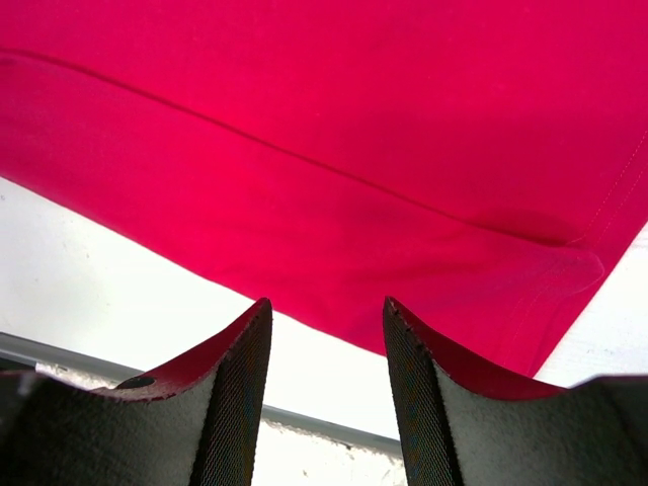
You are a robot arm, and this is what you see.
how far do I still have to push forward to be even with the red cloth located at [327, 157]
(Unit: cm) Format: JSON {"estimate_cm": 10.7}
